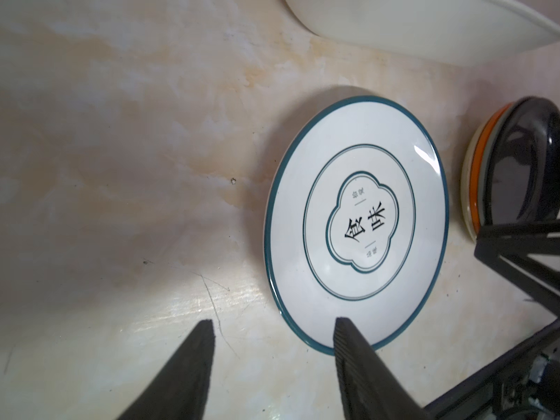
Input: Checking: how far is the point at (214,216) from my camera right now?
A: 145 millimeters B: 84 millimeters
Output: A: 145 millimeters
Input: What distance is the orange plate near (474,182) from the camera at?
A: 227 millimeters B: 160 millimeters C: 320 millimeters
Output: A: 227 millimeters
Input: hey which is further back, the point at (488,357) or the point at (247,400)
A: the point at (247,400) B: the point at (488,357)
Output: B: the point at (488,357)
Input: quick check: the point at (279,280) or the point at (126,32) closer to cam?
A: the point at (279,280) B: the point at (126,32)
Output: B: the point at (126,32)
